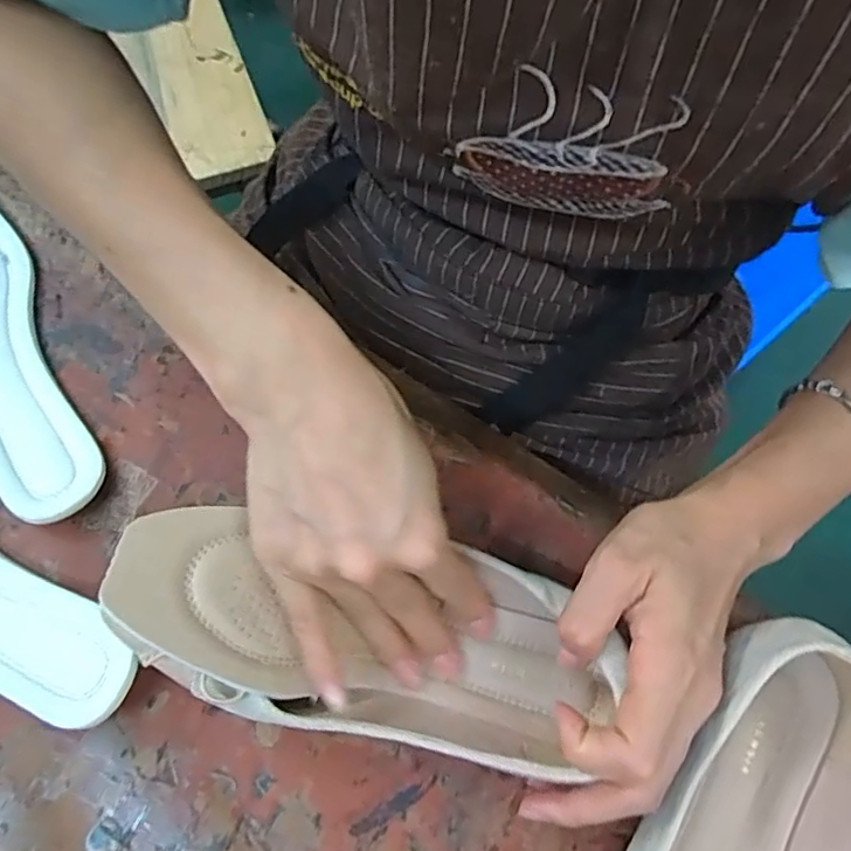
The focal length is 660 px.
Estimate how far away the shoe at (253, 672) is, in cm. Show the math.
Edges: (102, 579), (621, 689)
Physical span parallel to the image plane ≈ 22.0 cm
Apparent span = √((621 − 102)² + (689 − 579)²) = 531 px
Depth = focal length × physical span ÷ apparent span = 660 × 22.0 ÷ 531 = 27.3 cm
